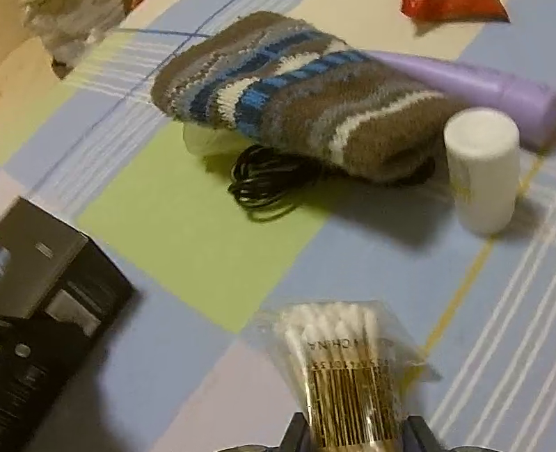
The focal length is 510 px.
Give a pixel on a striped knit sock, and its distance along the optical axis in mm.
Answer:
(290, 101), 199 mm

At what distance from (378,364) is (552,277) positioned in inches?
3.52

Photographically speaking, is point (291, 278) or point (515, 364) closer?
point (515, 364)

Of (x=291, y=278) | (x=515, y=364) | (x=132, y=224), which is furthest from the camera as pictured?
(x=132, y=224)

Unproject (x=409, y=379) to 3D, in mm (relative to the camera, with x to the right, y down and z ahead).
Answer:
(45, 53, 173)

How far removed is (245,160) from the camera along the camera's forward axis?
25.1 centimetres

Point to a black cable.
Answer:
(269, 177)

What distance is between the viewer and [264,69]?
230mm

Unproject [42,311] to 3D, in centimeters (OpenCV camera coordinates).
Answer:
(-10.1, 3.2, 20.4)

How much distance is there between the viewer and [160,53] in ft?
1.295

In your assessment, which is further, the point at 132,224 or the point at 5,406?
the point at 132,224

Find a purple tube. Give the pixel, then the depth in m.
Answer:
(485, 90), 0.215 m

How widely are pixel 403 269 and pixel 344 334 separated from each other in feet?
0.235

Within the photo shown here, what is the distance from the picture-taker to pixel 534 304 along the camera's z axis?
173 millimetres

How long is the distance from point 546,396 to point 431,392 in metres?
0.040

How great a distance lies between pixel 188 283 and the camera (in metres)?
0.236

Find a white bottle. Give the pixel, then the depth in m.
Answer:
(481,170), 0.171 m

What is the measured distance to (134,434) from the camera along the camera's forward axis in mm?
196

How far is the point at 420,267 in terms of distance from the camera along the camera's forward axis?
0.654 feet

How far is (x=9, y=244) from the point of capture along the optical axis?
232 millimetres

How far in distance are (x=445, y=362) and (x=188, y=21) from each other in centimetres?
35.6
